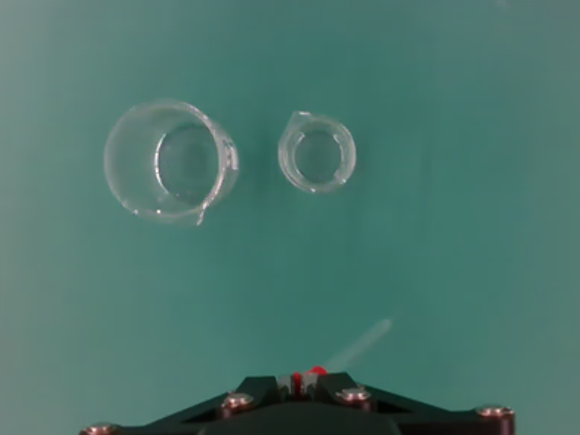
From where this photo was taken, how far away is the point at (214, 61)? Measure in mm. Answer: The range from the camera to the point at (214, 61) is 584 mm.
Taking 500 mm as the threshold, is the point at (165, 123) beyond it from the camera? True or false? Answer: True.
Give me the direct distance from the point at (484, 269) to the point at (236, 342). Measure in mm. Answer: Measured in 3D, the distance from the point at (484, 269) to the point at (236, 342) is 227 mm.
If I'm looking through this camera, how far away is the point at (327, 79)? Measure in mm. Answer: Looking through the camera, the point at (327, 79) is about 579 mm away.
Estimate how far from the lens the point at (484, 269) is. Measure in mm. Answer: The point at (484, 269) lies at roughly 581 mm from the camera.
